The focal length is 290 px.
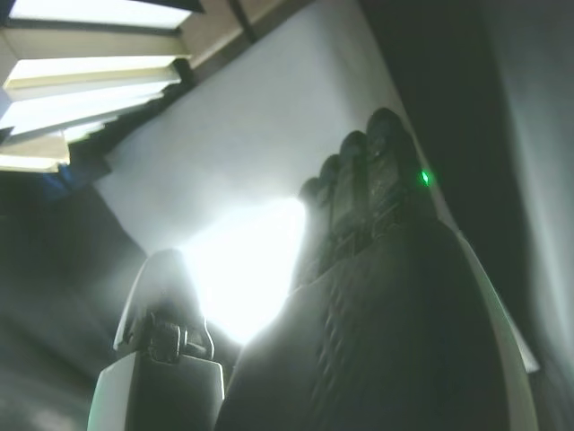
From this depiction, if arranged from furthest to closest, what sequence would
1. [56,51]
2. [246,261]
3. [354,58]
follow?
[246,261] → [354,58] → [56,51]

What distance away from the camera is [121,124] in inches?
18.97

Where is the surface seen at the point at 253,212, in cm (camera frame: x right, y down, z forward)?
(-8.5, -2.7, 46.5)

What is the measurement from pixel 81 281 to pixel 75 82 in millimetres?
630

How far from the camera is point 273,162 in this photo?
41.8 cm

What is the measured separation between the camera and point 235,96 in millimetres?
393

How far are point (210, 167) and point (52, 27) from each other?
27.7 cm

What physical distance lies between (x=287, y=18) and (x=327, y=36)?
0.163ft

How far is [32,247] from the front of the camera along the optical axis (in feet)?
1.955

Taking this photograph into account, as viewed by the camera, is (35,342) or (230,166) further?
(35,342)

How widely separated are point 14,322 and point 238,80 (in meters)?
0.657

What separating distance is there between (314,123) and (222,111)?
0.133 meters

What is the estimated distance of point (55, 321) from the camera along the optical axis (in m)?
0.641

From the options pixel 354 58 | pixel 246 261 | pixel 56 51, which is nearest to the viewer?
pixel 56 51

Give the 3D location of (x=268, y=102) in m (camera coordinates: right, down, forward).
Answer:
(-0.050, -0.163, 0.382)

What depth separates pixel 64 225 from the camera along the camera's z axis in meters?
0.624

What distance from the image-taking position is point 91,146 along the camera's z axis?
0.510 m

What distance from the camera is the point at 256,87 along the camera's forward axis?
379 millimetres

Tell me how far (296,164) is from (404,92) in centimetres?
21.3

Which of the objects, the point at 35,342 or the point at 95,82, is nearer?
the point at 95,82

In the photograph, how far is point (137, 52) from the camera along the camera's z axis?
23.9cm

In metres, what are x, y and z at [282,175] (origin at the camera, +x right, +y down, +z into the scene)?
(-0.036, -0.077, 0.422)

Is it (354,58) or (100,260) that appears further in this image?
(100,260)
